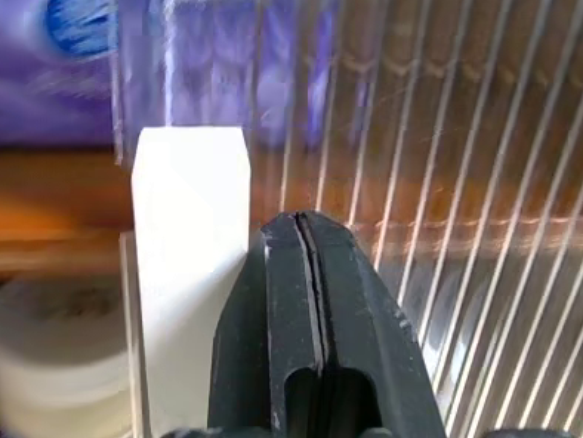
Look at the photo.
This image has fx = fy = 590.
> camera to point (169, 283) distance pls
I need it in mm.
~95 mm
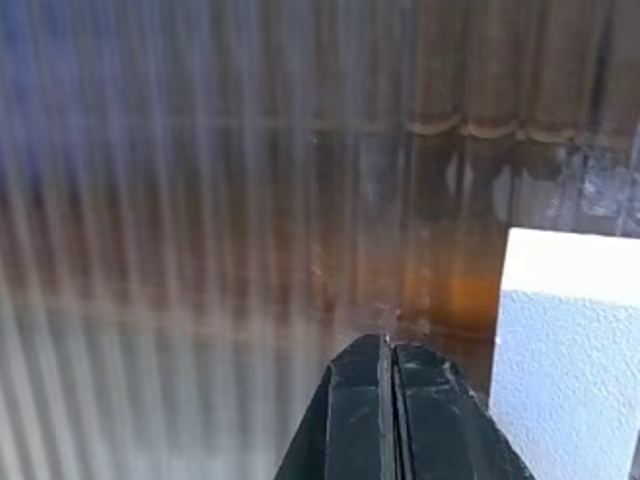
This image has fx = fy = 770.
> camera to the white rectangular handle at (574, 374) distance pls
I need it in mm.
~103 mm
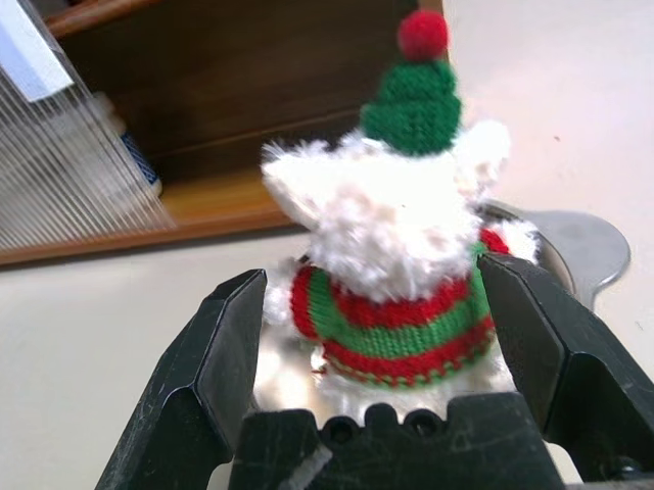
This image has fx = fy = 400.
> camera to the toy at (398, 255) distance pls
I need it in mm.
~110 mm
